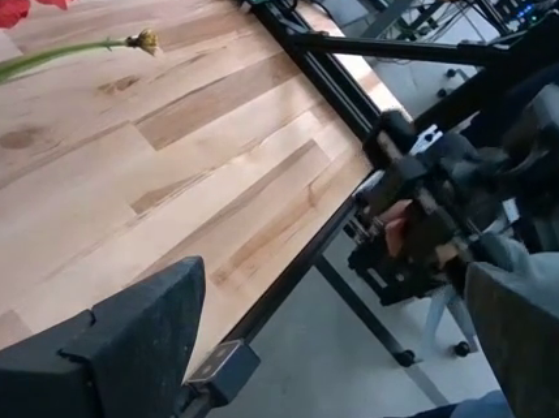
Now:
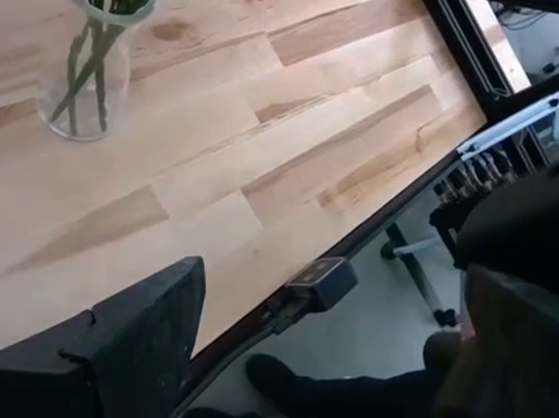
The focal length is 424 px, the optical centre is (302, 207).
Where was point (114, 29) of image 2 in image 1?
out of view
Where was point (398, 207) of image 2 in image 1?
[301, 267]
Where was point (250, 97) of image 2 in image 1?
[122, 189]
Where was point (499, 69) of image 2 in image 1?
[379, 112]
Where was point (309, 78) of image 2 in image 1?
[186, 158]
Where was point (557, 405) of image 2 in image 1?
on the gripper
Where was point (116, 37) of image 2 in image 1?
out of view
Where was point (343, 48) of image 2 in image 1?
[218, 121]
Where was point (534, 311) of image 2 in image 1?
on the gripper
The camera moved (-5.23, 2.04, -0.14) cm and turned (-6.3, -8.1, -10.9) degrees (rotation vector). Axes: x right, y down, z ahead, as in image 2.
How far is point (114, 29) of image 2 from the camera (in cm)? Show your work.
In image 1: out of view, so can't triangulate
Depth by eye ≈ 21.6 cm
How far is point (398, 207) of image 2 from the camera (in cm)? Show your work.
In image 1: (301, 267)
Lens distortion: small
Corrected for the turn = (301, 267) rotated by (6.3, 8.1, 10.9) degrees = (354, 225)
Parallax in x = 354 - 398 = -44 px
Pixels from centre = 354 - 302 = 52 px
Depth = (focal length · move right - pixels from centre · move ahead) / parallax = (424 · (-5.23) - 52 · (-0.14)) / (-44) = (-2217.52 - (-7.28)) / (-44) = -2210.24 / (-44) = 50.2 cm
